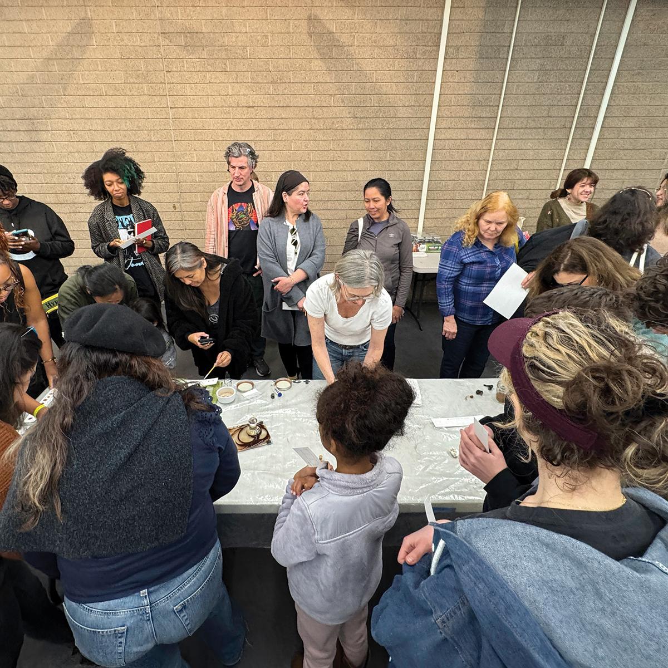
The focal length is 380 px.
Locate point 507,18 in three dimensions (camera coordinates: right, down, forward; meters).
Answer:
(1.65, -2.98, 3.64)

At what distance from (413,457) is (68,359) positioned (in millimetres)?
1320

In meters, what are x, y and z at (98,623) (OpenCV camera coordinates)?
(-0.63, 0.78, 1.03)

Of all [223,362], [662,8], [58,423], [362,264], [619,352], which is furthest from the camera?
[662,8]

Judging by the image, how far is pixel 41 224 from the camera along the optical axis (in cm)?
284

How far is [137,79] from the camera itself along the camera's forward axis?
3785mm

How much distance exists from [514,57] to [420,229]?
1.83 meters

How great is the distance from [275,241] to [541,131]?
3.29m

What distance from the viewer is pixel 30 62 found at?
369 centimetres

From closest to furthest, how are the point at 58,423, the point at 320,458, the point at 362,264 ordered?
the point at 58,423 → the point at 320,458 → the point at 362,264

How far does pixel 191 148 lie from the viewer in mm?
4078

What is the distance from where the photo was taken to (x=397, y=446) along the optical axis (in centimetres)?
172

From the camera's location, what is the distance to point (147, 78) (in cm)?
378

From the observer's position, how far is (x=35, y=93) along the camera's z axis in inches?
150

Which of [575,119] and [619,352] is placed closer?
[619,352]

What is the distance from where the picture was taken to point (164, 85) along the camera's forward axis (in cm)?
381

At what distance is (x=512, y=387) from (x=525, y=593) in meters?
0.35

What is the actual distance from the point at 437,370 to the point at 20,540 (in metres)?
3.26

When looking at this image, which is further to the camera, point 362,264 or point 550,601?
point 362,264

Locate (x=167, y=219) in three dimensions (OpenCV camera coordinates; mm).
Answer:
(-1904, -1313, 4391)

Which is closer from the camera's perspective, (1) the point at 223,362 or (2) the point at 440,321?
(1) the point at 223,362

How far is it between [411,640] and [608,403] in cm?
55

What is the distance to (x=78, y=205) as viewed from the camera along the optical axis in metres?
4.27
